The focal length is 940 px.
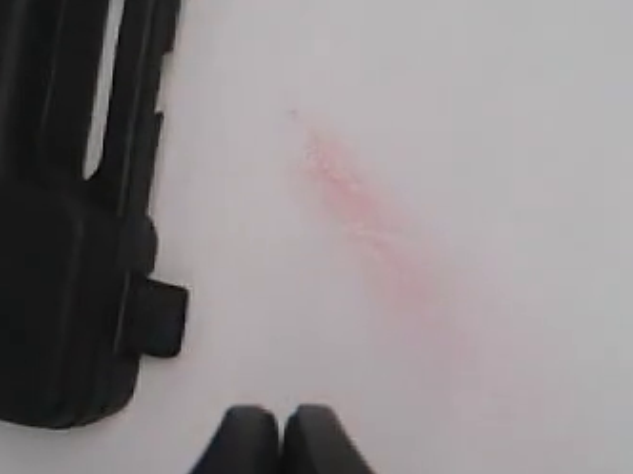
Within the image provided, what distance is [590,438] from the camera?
12.53 inches

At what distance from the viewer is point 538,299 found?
32.8 cm

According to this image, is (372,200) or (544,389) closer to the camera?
(544,389)

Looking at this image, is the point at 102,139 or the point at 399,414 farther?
the point at 102,139

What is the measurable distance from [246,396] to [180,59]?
13.7 cm

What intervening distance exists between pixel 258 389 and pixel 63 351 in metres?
0.075

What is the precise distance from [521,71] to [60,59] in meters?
0.170

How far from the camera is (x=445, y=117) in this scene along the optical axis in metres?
0.345

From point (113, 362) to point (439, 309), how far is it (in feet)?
0.394

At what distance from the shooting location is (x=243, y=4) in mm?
372

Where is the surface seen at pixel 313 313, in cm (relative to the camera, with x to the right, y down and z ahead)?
(-0.1, 2.9, 35.0)

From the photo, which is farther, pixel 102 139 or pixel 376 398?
pixel 102 139

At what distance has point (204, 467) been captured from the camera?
96 millimetres

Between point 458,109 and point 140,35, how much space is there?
0.118 meters

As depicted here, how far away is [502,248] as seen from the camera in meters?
0.333

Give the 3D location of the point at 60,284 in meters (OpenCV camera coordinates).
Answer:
(-0.089, 0.016, 0.321)

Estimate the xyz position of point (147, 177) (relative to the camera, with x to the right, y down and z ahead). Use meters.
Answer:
(-0.064, -0.022, 0.352)

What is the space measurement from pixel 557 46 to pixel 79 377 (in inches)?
8.00

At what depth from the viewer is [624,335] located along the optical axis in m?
0.319

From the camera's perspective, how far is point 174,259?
368 mm

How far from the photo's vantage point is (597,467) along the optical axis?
1.039 feet
